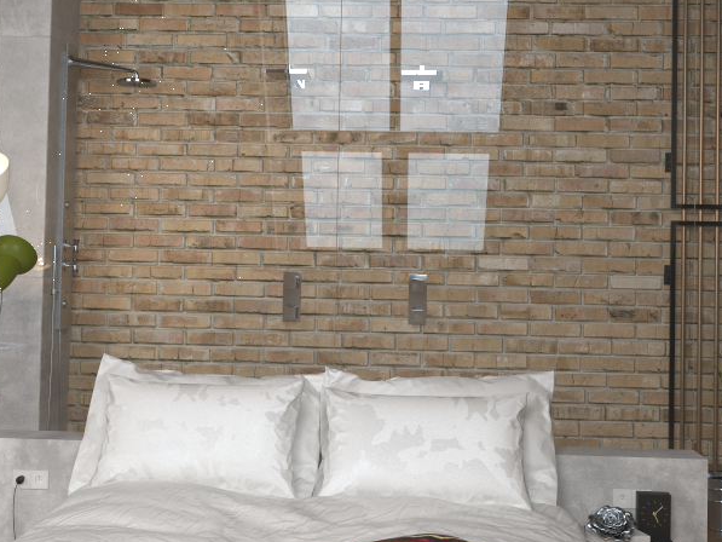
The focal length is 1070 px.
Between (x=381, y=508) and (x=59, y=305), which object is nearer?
(x=381, y=508)

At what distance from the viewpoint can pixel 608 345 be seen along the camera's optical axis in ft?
13.9

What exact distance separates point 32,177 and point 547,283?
2123 mm

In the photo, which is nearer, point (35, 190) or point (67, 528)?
point (67, 528)

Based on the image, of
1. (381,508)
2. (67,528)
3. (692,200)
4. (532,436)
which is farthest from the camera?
(692,200)

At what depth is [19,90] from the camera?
4351 mm

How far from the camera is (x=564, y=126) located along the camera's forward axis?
13.9ft

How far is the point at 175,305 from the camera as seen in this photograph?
4.32 metres

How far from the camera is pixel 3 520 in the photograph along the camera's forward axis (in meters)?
4.15

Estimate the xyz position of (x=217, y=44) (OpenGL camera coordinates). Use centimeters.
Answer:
(-58, 92, -431)

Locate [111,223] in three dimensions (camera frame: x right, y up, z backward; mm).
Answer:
(-1010, 194, -4333)

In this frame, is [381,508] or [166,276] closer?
[381,508]

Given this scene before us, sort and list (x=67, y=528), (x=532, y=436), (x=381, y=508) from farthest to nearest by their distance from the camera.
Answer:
(x=532, y=436) > (x=381, y=508) > (x=67, y=528)

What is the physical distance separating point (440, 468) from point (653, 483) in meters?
0.92

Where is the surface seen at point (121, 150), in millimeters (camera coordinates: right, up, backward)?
(-972, 489, -4330)

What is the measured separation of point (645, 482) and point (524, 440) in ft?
1.74

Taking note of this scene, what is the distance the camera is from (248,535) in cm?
323

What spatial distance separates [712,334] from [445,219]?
5.59ft

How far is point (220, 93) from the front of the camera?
4.31m

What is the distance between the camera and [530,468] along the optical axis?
385 centimetres

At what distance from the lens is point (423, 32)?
4270 mm

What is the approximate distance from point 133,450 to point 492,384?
1309 mm

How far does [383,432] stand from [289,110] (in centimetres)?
139
